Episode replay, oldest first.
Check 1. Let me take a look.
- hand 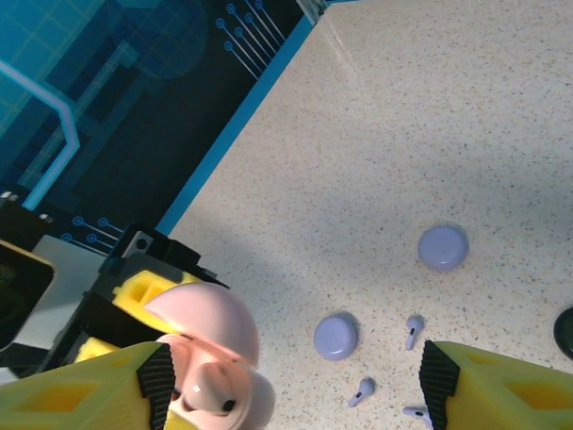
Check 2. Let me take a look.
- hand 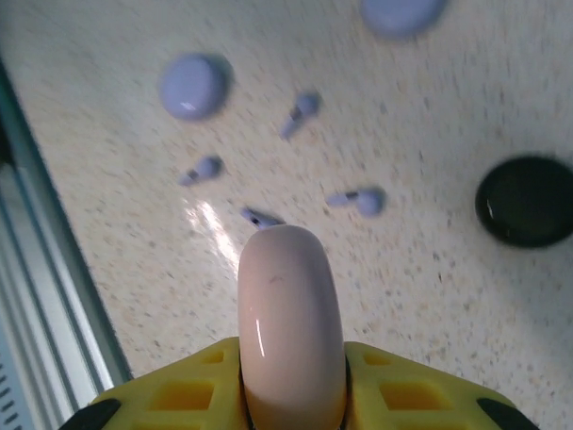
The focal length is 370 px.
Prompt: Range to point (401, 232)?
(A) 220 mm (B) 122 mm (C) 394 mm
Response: (A) 220 mm

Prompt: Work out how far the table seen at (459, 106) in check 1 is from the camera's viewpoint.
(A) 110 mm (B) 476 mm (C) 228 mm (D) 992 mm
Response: (B) 476 mm

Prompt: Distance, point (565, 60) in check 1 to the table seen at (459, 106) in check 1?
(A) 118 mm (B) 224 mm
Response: (A) 118 mm

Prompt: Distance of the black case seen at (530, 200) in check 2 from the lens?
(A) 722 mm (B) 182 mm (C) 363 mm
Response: (B) 182 mm

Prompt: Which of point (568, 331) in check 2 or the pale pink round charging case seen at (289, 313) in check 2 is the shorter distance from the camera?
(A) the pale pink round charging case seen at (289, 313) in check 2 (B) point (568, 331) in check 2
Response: (A) the pale pink round charging case seen at (289, 313) in check 2

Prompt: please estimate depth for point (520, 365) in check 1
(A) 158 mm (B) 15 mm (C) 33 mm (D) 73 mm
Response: (D) 73 mm

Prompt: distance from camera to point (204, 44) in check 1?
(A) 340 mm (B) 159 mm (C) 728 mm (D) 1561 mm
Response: (C) 728 mm

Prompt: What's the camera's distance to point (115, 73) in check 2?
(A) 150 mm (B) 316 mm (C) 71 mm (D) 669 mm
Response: (B) 316 mm

